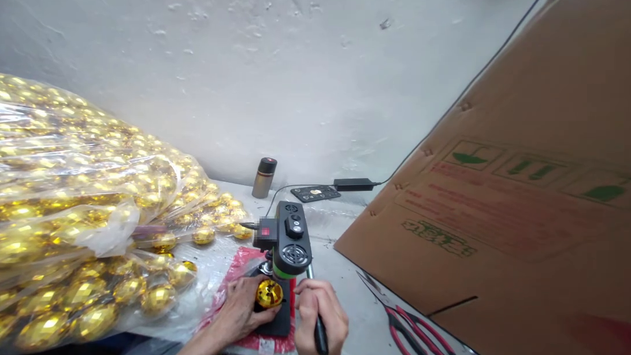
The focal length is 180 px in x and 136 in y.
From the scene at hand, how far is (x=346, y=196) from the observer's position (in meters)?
0.804

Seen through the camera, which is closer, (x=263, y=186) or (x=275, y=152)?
(x=263, y=186)

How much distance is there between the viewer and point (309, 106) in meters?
0.629

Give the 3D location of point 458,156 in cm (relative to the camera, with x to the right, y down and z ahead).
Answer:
(22.2, -4.4, 36.6)

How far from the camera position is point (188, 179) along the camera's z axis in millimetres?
443

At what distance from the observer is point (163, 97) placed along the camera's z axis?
1.756 feet

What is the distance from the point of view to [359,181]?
69.7 centimetres

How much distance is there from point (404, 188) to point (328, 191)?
0.791ft

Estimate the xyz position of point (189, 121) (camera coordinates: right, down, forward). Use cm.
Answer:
(-46.9, -28.8, 59.6)

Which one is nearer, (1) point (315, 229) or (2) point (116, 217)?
(2) point (116, 217)

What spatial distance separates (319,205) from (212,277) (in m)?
0.351

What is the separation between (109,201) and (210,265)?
28.9 cm

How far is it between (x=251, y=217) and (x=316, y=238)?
0.219m

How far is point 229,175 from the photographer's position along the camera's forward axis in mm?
781

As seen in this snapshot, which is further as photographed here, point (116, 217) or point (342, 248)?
point (342, 248)

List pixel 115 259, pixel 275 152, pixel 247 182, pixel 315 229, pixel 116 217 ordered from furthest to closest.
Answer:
pixel 247 182
pixel 275 152
pixel 315 229
pixel 115 259
pixel 116 217

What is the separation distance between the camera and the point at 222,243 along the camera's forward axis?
0.427 metres

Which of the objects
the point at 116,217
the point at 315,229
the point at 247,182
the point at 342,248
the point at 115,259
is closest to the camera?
the point at 116,217

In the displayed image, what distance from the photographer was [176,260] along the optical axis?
0.344 meters

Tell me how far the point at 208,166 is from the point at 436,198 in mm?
790

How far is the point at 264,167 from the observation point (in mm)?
607

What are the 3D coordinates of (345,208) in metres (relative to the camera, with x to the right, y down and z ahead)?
(0.083, 0.121, 0.578)

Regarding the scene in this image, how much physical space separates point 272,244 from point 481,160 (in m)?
0.364
